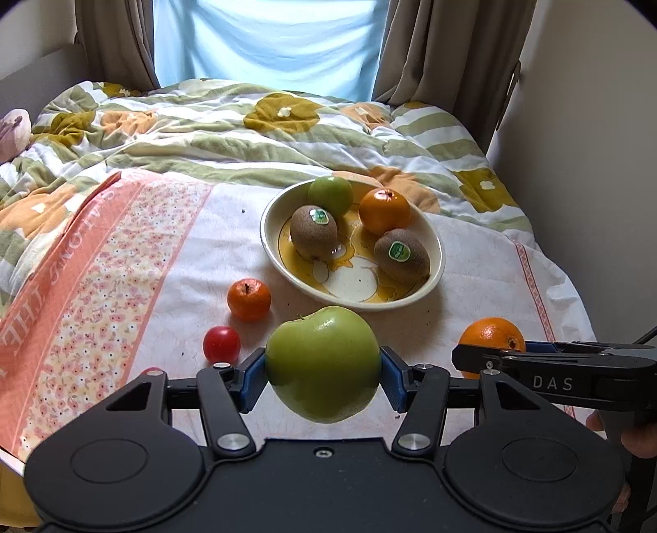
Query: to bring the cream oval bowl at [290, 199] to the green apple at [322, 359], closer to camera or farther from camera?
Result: closer
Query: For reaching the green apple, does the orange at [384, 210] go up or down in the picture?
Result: down
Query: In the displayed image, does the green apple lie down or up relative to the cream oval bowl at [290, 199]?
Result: down
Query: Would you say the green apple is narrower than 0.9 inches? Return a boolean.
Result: False
